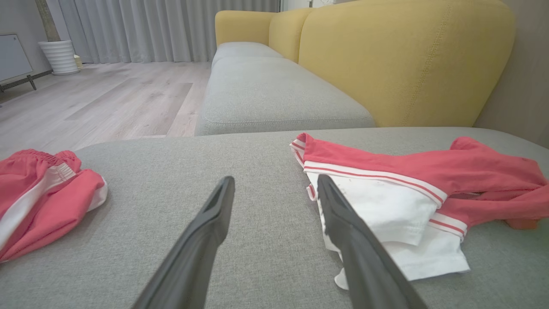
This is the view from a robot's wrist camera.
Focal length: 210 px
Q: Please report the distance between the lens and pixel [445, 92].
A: Approx. 58.1 centimeters
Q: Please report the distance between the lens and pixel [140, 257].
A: Approx. 19.4 centimeters
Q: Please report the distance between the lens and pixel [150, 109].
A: Approx. 154.2 centimeters
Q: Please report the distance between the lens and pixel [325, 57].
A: Approx. 109.4 centimeters
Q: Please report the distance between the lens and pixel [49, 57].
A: Approx. 231.3 centimeters
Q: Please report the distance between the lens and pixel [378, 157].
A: Approx. 27.5 centimeters
